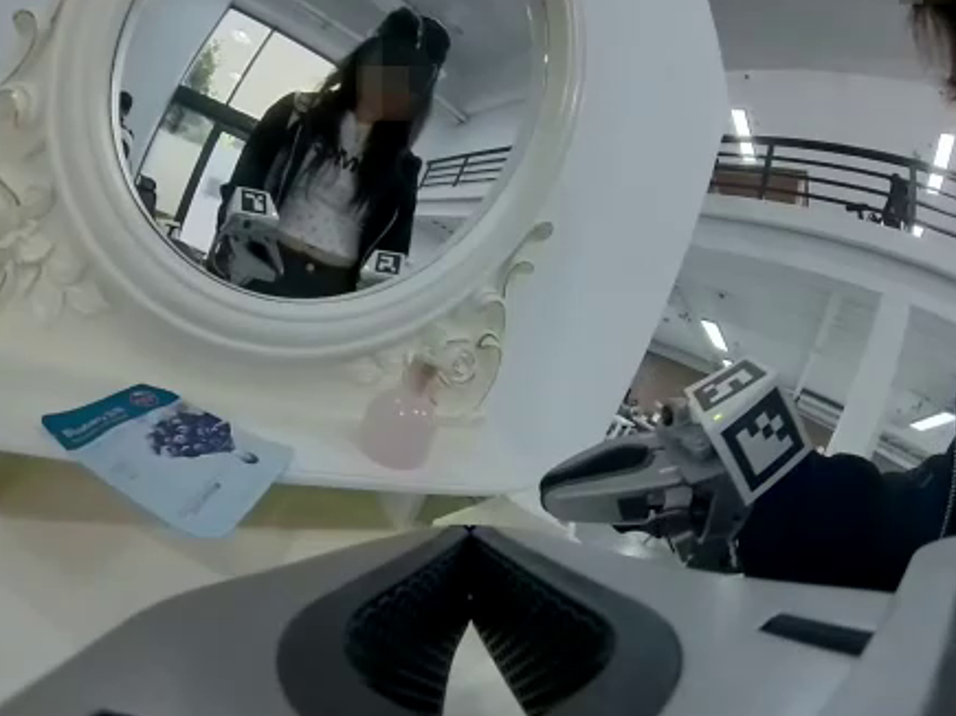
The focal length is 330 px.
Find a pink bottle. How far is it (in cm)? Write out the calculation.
Pixel: (403, 420)
Opposite edges: (374, 398), (435, 429)
Size in the image = √((435 - 374)² + (429 - 398)²) = 68 px
True size ≈ 6.9 cm
Depth = focal length × true size / size in the image = 330 × 6.9 / 68 = 33.5 cm
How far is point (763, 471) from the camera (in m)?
0.17
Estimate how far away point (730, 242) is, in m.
2.24
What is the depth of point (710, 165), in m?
0.80
